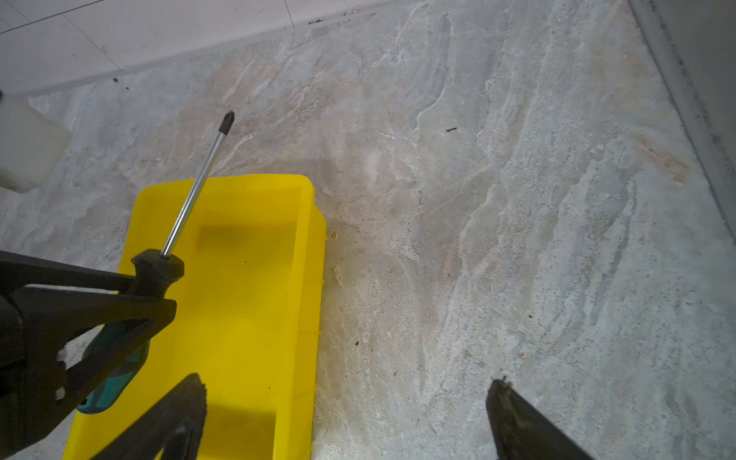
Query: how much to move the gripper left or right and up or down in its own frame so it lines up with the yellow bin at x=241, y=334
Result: left 11.5 centimetres and down 11.0 centimetres
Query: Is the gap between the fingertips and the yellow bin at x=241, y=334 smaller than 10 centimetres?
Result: no
